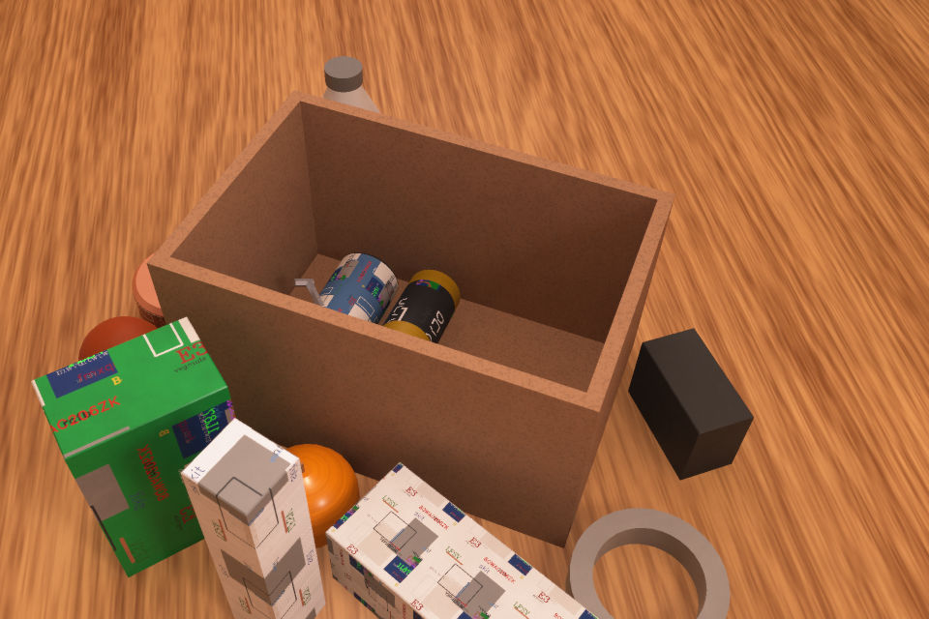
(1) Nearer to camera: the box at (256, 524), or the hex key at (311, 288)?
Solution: box
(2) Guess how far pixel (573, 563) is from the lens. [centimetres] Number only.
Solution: 62.9
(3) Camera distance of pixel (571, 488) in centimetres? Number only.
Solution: 60.2
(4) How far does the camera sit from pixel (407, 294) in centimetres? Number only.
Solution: 74.6
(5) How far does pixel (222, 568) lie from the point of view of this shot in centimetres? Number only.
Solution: 55.5
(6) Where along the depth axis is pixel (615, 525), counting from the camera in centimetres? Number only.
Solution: 64.8
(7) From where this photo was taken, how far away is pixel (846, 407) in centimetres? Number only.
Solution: 75.1
